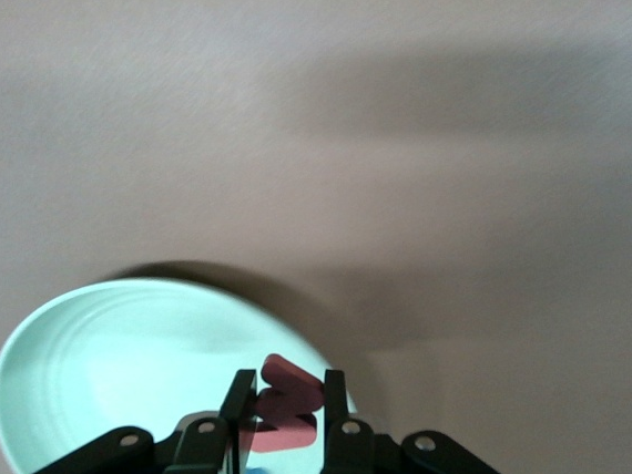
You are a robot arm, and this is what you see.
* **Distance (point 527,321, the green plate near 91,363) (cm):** 23.2
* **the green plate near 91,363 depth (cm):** 23.6
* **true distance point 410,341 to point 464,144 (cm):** 10.0
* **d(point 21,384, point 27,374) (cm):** 0.7
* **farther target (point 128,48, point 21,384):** point 21,384
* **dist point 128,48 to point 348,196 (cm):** 11.5
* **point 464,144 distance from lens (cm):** 18.5
